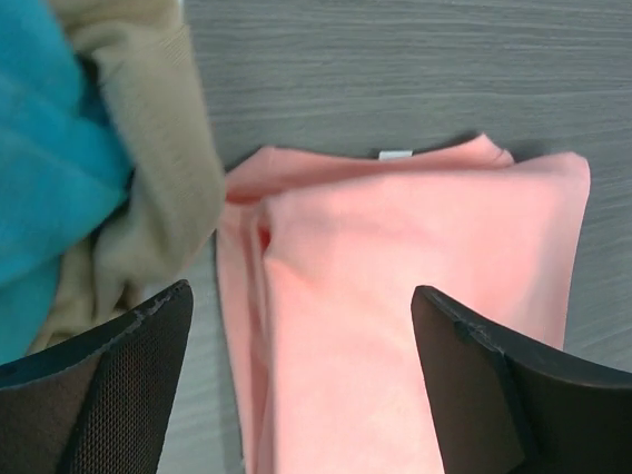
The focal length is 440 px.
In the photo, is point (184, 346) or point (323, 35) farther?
point (323, 35)

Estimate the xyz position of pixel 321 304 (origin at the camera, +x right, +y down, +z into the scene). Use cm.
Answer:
(0.3, 3.4, 22.4)

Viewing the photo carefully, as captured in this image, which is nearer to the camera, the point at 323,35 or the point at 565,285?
the point at 323,35

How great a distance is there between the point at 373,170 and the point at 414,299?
12.8 cm

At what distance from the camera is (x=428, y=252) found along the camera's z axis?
248 millimetres

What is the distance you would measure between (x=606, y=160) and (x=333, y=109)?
0.837 feet

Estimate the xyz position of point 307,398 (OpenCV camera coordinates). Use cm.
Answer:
(-0.4, 8.5, 23.0)

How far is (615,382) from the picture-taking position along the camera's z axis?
63 millimetres

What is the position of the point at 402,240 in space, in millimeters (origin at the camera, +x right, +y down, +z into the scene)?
(46, 2, 236)

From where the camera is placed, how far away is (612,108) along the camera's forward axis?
35.1cm

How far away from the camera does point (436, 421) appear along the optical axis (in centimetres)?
12.2

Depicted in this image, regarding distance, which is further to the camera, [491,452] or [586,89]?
[586,89]

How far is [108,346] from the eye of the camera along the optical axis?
8.9cm

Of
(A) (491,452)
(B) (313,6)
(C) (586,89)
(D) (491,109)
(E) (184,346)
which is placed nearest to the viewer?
(A) (491,452)

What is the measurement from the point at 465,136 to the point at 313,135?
112 millimetres

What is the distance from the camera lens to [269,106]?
23.4cm

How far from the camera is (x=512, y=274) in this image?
0.943ft

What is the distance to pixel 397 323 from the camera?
25.2 cm

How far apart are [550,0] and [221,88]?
0.246 meters

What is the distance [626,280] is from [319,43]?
0.355m

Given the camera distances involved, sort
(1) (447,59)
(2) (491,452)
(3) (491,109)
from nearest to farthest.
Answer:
(2) (491,452), (1) (447,59), (3) (491,109)

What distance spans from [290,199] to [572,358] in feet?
0.485

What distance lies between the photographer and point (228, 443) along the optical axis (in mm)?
256
